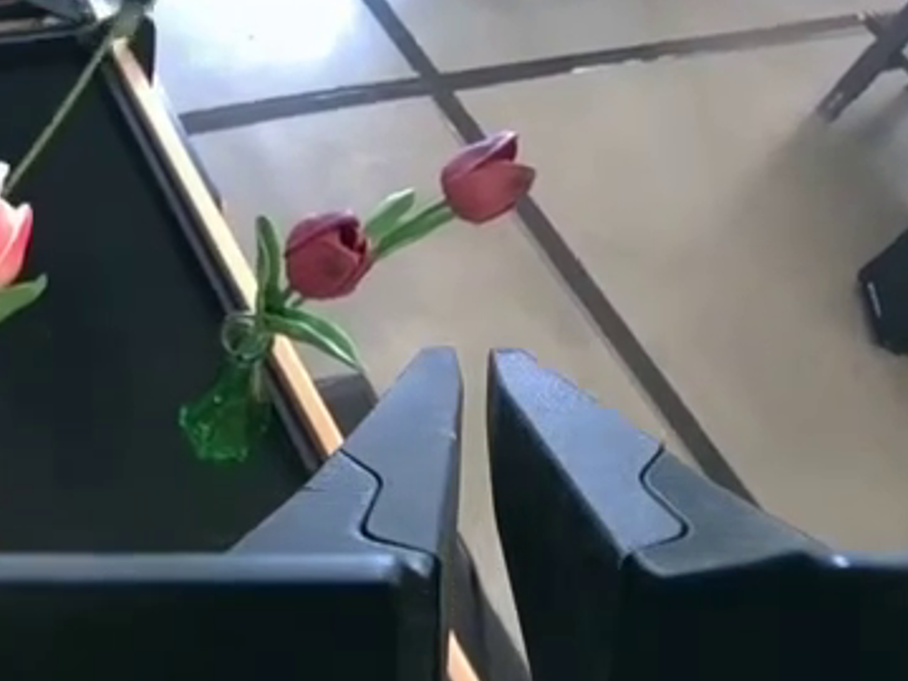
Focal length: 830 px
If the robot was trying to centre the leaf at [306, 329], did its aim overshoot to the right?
yes
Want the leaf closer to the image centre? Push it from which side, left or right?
left
